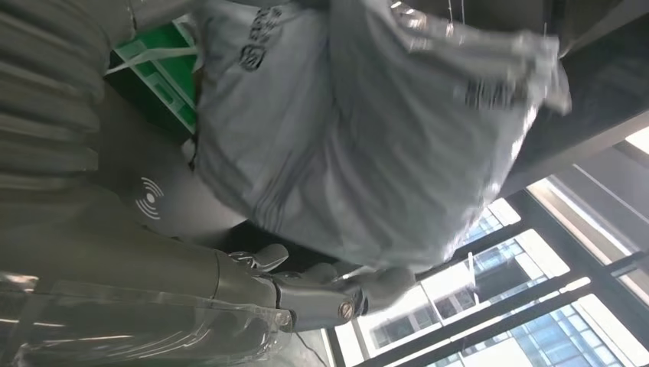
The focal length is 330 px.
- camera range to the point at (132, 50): 51 cm
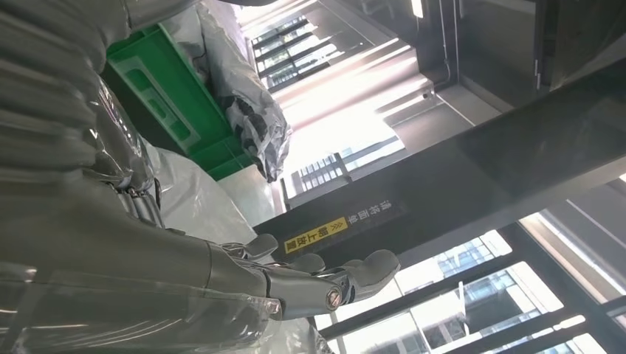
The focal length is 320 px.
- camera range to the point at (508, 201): 37 cm
